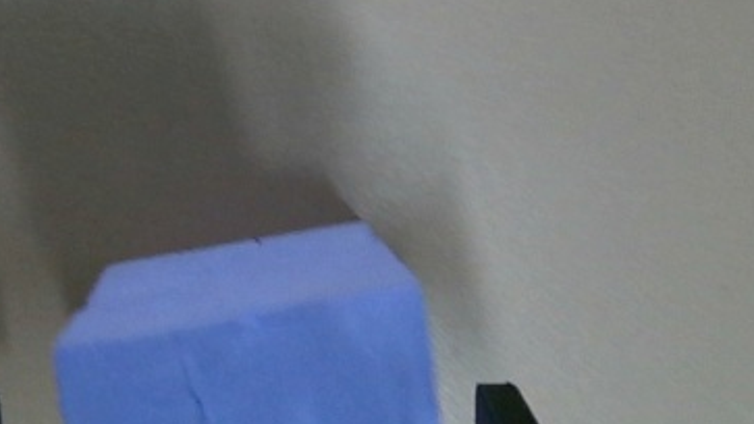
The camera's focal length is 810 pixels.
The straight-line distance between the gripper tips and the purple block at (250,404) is 0.039 metres.
